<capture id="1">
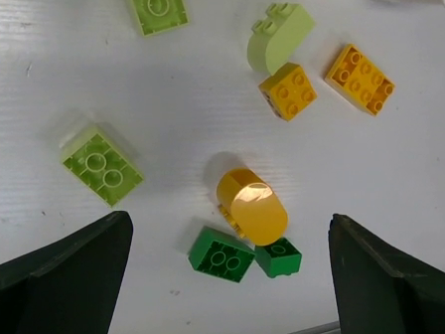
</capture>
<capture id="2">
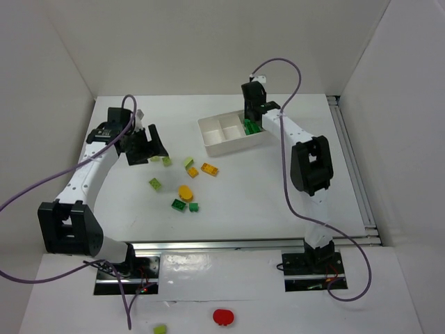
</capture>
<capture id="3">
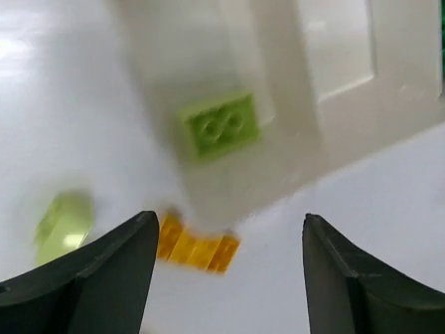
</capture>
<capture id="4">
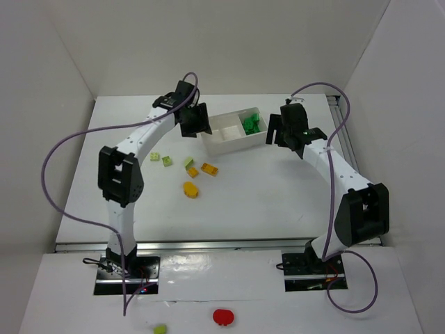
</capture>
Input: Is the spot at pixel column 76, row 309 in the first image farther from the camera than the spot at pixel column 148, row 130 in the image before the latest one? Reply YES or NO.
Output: NO
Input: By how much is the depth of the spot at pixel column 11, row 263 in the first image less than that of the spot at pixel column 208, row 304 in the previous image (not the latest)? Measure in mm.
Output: 228 mm
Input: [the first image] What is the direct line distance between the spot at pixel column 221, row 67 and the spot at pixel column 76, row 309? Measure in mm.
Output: around 219 mm
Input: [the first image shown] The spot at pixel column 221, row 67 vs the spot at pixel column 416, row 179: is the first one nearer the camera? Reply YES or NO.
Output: YES
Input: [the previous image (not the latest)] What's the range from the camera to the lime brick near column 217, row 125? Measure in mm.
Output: around 250 mm
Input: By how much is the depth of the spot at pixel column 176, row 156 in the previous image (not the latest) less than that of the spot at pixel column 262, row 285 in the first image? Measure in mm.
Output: 122 mm
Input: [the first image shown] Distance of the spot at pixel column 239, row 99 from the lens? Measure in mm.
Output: around 304 mm
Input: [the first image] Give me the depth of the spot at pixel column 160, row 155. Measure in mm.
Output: around 296 mm
